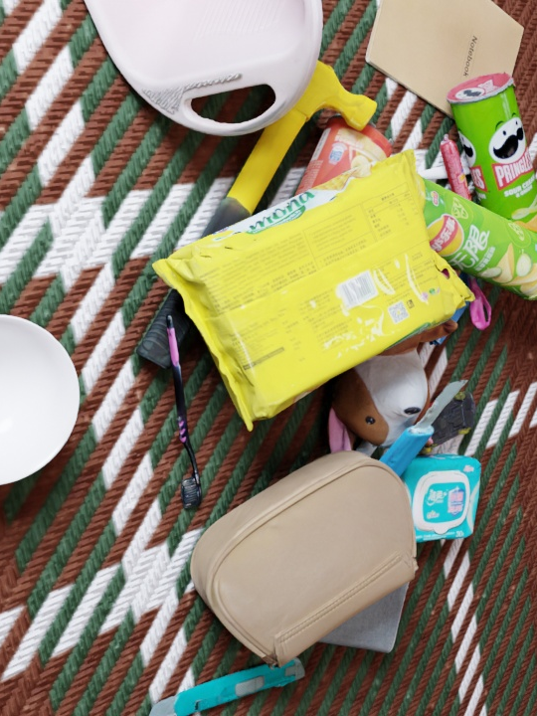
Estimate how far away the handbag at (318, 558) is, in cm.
84.1
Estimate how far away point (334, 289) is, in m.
0.727
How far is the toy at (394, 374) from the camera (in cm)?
88.7
